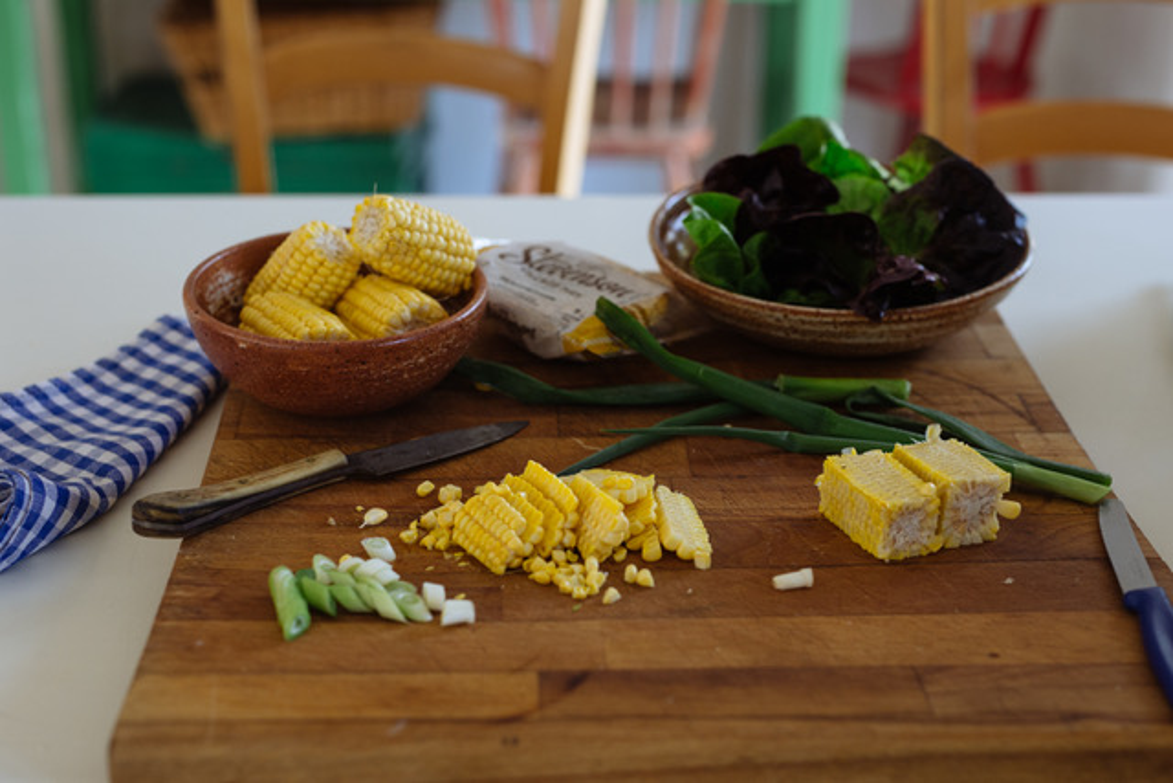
Quick one: depth of the kitchen knife at [299, 481] (inches)? Round it. 36 inches.
Say the depth of the spring onion at [838, 444]. Measure in inches. Round it. 38 inches.
Which of the point at [1047, 600] and the point at [926, 220] is at the greater distance from the camera? The point at [926, 220].
Give me the depth of the point at [647, 593]. Measure in inches. Round it. 34 inches.
quick q: the point at [59, 453] under 20 inches from the cam? (yes/no) No.
